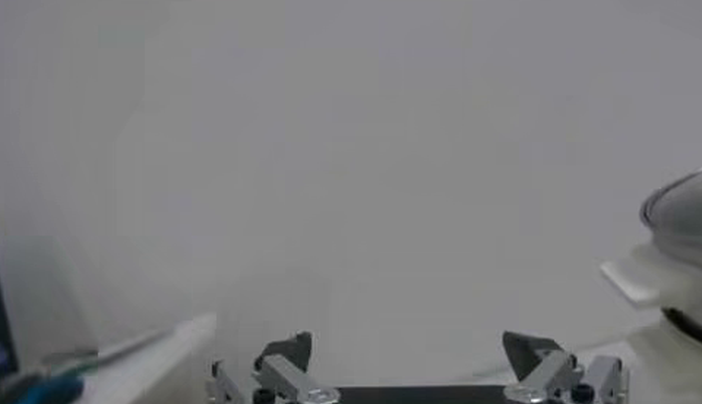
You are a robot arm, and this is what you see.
Q1. What's the camera depth reading for the surface at (598, 297) in mm? A rough figure will do.
A1. The depth is 599mm.

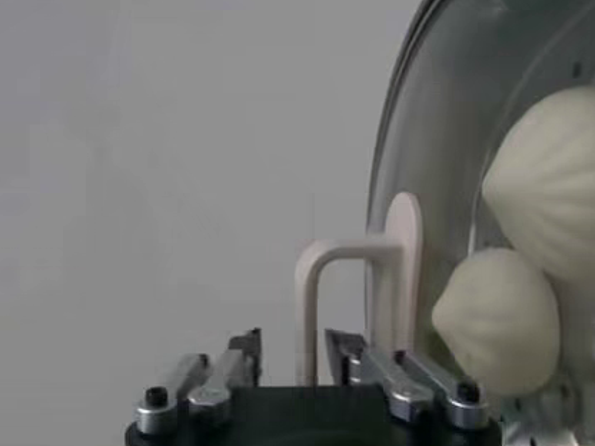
Q2. What's the camera depth reading for the surface at (512, 293) in mm? A rough figure will do.
A2. The depth is 232mm.

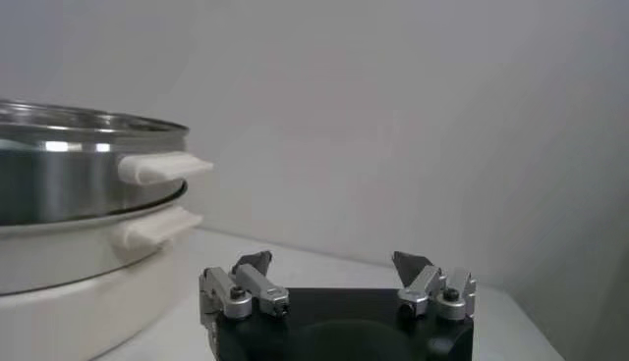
Q3. What's the camera depth reading for the surface at (172, 88) in mm? A rough figure will do.
A3. The depth is 634mm.

